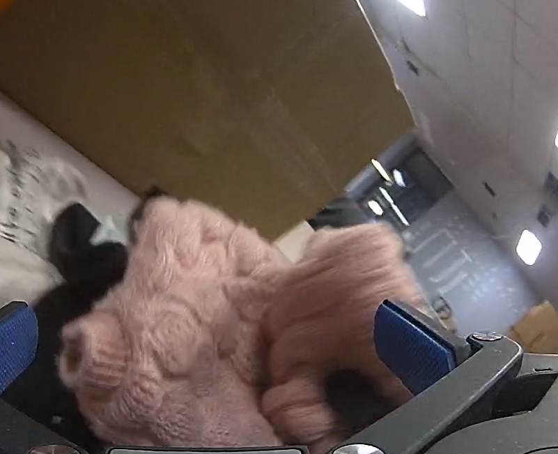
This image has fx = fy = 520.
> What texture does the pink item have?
It looks soft and fuzzy, with a bumpy knit and ribbed parts.
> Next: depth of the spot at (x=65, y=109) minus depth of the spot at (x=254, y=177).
-0.158 m
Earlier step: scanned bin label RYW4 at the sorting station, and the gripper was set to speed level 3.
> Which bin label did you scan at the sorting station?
Bin label RYW4
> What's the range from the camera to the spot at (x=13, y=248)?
0.222 m
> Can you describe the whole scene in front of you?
A bunched-up pink fuzzy knit item sits between my gripper's two blue-padded fingers, with black and whitish fabric to the left. A large brown cardboard surface rises behind it. Further back, the room has a pale panelled ceiling with bright lights, and the view is tilted.
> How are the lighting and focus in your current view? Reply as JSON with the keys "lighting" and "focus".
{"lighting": "bright indoor ceiling lights", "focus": "somewhat soft and blurry"}
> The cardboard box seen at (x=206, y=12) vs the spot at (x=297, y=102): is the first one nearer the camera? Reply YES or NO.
YES
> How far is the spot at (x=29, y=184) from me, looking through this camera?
0.279 m
